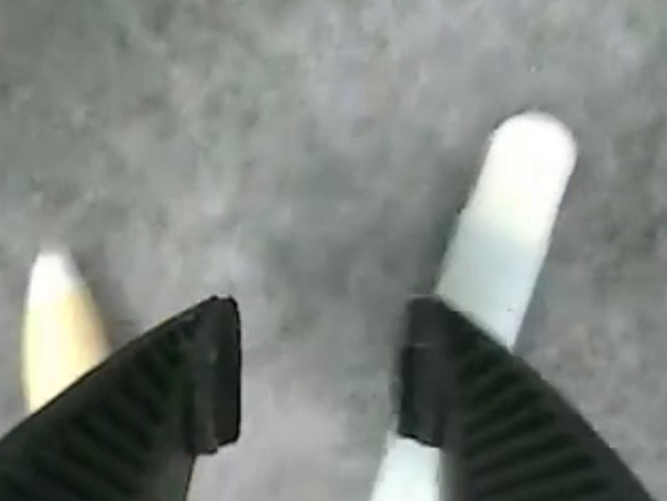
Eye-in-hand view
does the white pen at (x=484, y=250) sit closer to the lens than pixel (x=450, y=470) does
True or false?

False.

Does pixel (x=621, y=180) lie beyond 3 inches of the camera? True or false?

True.

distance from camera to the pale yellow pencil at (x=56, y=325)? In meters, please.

0.131 meters.

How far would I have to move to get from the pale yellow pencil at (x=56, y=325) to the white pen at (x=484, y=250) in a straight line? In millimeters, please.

60 millimeters.

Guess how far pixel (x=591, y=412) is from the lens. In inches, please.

5.9 inches.

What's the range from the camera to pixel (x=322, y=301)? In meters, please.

0.140 meters.

